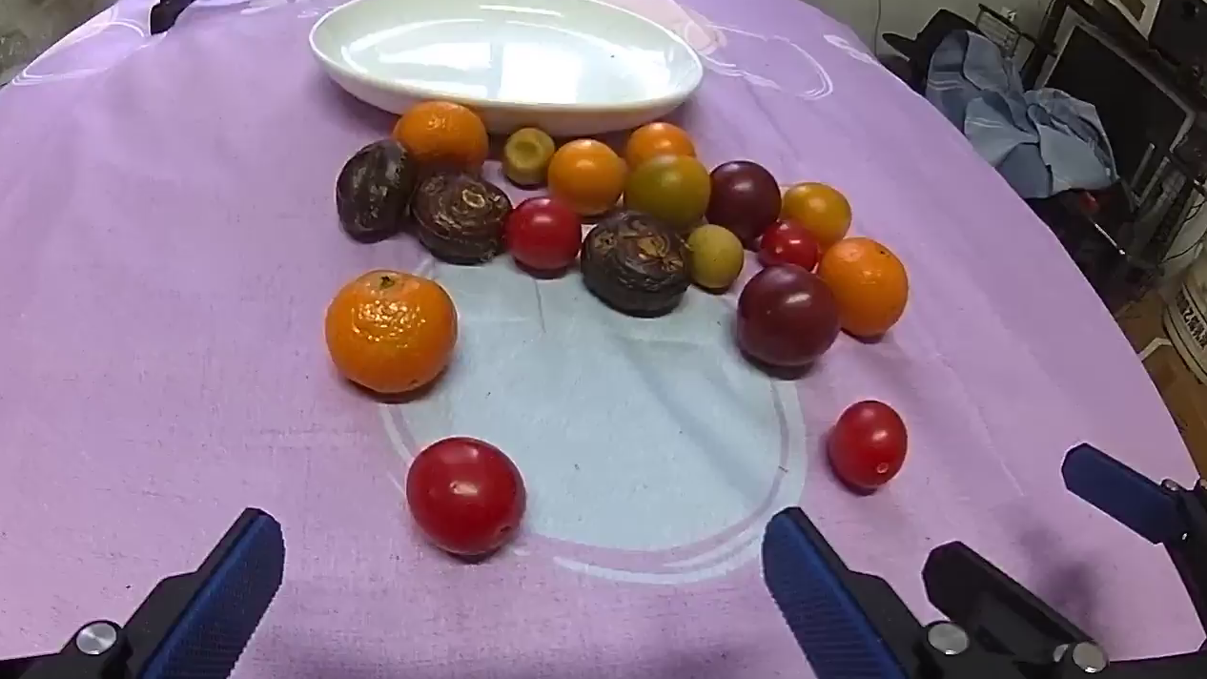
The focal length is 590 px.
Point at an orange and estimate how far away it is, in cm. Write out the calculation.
Location: (389, 329)
Edges: (325, 317), (453, 347)
Span in pixels = √((453 − 325)² + (347 − 317)²) = 131 px
Real span ≈ 4.2 cm
Distance from the camera = focal length × real span / span in pixels = 590 × 4.2 / 131 = 18.9 cm
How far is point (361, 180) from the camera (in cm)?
22.8
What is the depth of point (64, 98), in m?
0.306
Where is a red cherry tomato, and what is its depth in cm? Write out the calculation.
Location: (463, 488)
Edges: (421, 451), (508, 538)
Span in pixels = √((508 − 421)² + (538 − 451)²) = 123 px
Real span ≈ 3.2 cm
Distance from the camera = focal length × real span / span in pixels = 590 × 3.2 / 123 = 15.3 cm
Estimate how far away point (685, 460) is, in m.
0.185
